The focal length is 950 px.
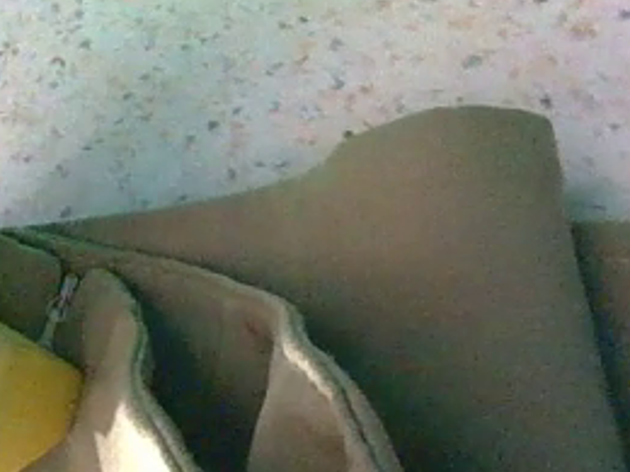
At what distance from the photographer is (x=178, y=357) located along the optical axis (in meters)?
0.183

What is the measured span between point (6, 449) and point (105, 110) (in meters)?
0.096

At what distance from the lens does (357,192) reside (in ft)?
0.552

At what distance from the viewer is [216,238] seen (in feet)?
0.626

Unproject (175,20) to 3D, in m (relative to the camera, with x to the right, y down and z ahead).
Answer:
(-0.033, -0.051, 0.227)

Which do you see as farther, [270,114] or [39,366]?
[270,114]

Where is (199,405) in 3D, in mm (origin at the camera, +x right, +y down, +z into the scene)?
(-22, 32, 178)

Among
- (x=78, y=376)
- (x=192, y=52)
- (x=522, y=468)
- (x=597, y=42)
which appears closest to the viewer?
(x=522, y=468)

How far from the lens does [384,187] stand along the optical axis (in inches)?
6.42

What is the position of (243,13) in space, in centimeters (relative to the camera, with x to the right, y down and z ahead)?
(-1.6, -4.9, 21.5)

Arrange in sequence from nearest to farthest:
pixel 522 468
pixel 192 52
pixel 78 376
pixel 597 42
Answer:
pixel 522 468 < pixel 597 42 < pixel 78 376 < pixel 192 52

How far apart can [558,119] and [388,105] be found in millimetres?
35

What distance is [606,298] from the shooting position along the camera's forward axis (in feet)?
0.495

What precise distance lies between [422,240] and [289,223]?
0.108ft

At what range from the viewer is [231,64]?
0.215m

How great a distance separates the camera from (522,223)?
14.8cm

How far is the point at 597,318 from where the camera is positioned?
0.495ft

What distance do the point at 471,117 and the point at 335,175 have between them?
0.029 metres

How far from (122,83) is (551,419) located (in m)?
0.141

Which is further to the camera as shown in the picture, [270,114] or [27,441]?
[270,114]

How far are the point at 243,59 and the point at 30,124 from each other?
0.072 metres

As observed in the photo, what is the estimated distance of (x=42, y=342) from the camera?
0.199 metres
